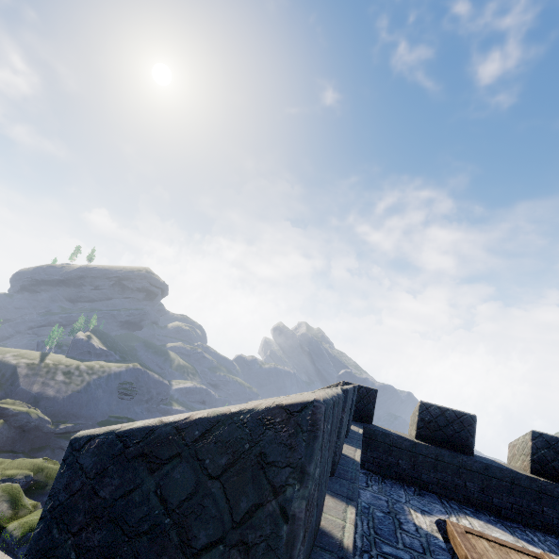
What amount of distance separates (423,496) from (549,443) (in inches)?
129

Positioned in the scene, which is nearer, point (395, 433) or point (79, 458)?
point (79, 458)

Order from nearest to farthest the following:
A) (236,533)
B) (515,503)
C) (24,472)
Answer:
(236,533), (515,503), (24,472)

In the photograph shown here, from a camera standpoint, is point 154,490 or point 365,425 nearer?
point 154,490

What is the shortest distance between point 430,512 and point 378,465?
173cm

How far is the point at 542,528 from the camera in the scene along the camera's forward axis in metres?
6.30

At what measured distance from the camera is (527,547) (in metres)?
5.32

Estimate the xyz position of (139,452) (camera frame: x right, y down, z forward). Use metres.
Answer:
(-0.66, 0.84, 1.40)

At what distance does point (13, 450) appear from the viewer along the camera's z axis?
72742 millimetres

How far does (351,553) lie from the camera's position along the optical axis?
1941 millimetres

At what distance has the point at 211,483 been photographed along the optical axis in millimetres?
1265

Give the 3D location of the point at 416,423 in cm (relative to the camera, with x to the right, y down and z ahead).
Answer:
(361, 394, 781)

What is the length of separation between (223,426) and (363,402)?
8011 millimetres

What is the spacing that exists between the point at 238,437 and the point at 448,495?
27.2 feet

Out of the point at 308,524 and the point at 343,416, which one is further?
the point at 343,416

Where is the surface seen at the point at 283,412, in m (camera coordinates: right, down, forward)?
(0.02, 0.60, 1.29)

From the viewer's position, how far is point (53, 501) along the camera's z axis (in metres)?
1.43

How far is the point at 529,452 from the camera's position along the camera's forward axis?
7023 millimetres

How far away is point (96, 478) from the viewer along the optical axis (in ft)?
4.62

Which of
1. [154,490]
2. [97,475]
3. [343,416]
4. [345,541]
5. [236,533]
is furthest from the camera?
[343,416]

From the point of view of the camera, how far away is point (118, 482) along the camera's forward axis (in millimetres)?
1374

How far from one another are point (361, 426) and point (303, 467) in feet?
24.1

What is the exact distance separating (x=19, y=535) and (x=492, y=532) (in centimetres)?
3949
